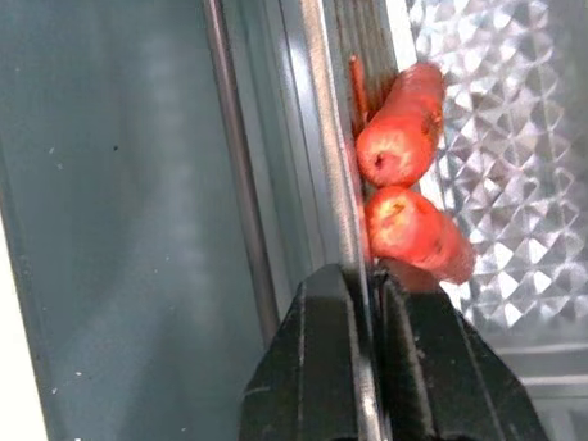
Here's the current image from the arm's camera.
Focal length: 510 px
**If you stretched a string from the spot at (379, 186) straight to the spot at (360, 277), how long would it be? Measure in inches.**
0.9in

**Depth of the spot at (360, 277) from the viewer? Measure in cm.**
8.5cm

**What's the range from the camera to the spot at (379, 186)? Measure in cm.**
9.9cm

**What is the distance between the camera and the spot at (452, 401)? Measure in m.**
0.059m

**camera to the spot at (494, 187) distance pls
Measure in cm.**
26.9cm

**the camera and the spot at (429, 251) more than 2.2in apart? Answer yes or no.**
Yes

